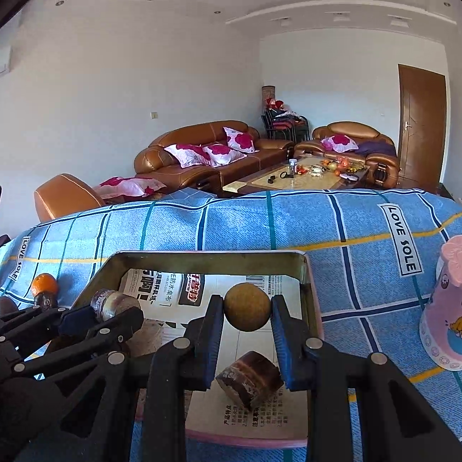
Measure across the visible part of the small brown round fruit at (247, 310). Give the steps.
Real span: about 2.7 cm
Endpoints: (247, 282), (247, 331)
Span in the image = 331 - 282 = 49 px
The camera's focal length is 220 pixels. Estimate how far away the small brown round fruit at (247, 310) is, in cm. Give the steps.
Distance = focal length * real span / span in the image = 220 * 2.7 / 49 = 12.1 cm
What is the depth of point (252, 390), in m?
0.104
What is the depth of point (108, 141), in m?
1.843
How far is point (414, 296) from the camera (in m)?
0.175
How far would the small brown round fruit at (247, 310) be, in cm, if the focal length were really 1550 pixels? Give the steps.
Distance = focal length * real span / span in the image = 1550 * 2.7 / 49 = 85.4 cm
